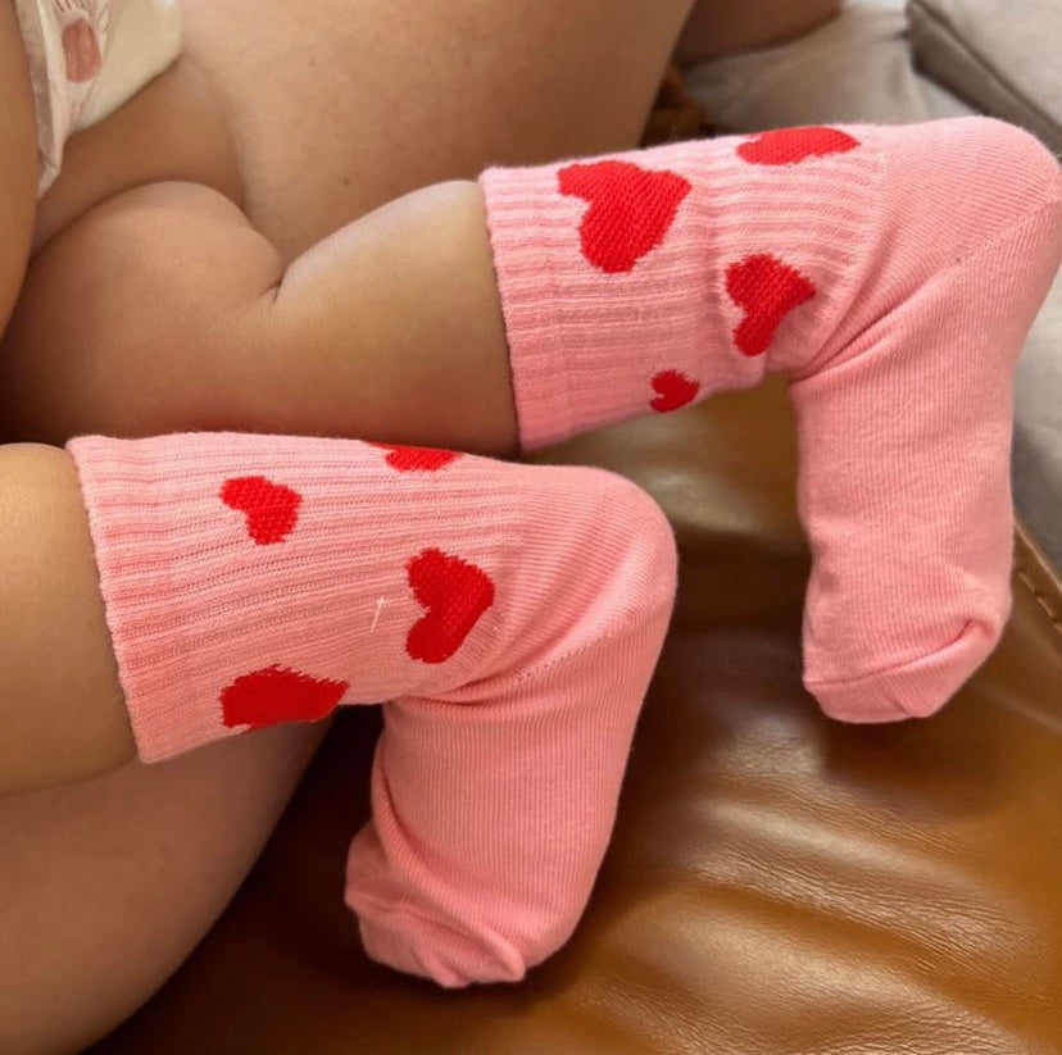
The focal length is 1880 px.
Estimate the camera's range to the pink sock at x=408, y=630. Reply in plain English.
From the viewpoint of this photo, the pink sock at x=408, y=630 is 367 millimetres away.
